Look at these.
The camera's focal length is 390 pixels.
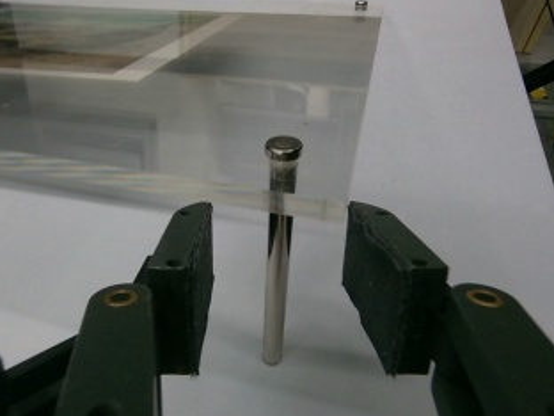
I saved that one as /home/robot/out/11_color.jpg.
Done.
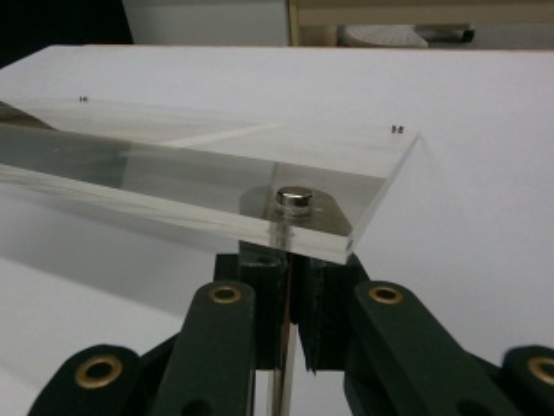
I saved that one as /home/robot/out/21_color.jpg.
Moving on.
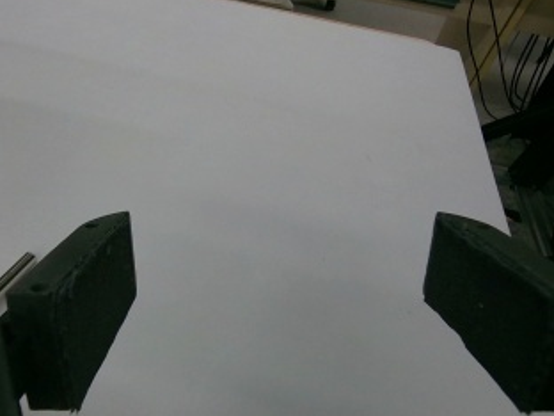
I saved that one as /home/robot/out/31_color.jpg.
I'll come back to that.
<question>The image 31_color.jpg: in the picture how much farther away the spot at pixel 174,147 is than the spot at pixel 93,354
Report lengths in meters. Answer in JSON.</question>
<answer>{"result_m": 0.164}</answer>
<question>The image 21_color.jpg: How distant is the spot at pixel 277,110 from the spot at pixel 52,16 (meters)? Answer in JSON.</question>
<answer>{"result_m": 1.135}</answer>
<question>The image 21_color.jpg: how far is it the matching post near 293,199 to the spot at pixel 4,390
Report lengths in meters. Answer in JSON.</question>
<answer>{"result_m": 0.166}</answer>
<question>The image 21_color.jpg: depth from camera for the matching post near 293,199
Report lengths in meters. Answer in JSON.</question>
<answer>{"result_m": 0.090}</answer>
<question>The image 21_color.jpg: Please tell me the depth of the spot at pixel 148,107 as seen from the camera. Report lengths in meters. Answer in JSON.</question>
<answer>{"result_m": 0.357}</answer>
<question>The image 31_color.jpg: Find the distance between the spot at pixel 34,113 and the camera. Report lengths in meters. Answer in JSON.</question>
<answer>{"result_m": 0.235}</answer>
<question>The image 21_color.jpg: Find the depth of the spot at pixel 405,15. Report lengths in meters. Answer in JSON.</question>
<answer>{"result_m": 1.296}</answer>
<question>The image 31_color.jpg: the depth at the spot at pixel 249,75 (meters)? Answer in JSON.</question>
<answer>{"result_m": 0.304}</answer>
